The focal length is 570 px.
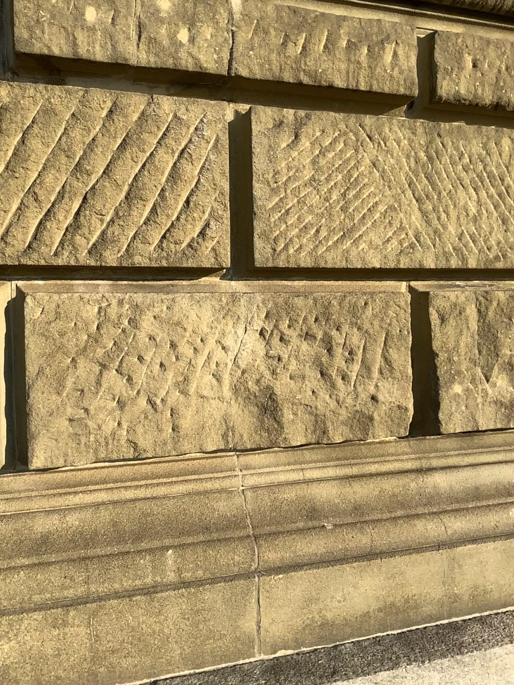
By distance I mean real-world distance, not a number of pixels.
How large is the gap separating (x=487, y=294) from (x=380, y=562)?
0.87m

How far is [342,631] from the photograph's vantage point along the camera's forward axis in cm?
158

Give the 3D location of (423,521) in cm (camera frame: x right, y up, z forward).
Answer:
(49, -54, 166)

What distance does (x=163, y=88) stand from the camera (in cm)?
149

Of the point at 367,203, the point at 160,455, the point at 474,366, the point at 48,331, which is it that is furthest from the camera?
the point at 474,366

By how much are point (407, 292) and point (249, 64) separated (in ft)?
2.68

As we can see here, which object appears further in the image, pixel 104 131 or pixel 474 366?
pixel 474 366

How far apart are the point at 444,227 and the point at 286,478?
0.90 m

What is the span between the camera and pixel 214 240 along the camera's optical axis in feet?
5.04

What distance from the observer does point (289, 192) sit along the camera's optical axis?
1588 millimetres

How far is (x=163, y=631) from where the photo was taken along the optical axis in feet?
4.67

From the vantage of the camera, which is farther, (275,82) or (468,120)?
(468,120)

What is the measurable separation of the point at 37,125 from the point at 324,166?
0.76 m

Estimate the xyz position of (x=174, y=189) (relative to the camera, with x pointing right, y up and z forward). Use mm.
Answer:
(-215, 381, 1495)

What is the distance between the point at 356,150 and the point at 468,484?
107 cm

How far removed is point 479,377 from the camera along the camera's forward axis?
1.77 meters

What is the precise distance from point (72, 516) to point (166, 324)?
0.55 metres

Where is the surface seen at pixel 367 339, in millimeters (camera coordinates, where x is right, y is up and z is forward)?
(328, -14, 1684)

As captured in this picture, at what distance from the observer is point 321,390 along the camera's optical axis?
1642 mm

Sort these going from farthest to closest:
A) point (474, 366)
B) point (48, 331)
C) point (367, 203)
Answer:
point (474, 366), point (367, 203), point (48, 331)

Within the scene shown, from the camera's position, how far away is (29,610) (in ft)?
4.42

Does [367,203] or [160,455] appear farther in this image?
[367,203]

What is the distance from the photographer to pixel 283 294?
1.61 metres
